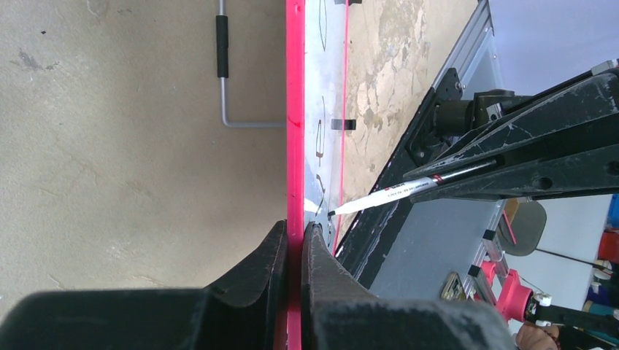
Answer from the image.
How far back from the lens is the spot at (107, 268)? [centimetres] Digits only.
25.0
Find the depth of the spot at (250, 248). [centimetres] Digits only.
34.4
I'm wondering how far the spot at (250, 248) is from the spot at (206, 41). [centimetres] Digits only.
21.1
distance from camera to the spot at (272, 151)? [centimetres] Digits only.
34.3
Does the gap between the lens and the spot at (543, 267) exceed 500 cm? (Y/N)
N
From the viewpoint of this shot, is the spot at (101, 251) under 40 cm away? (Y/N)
Y
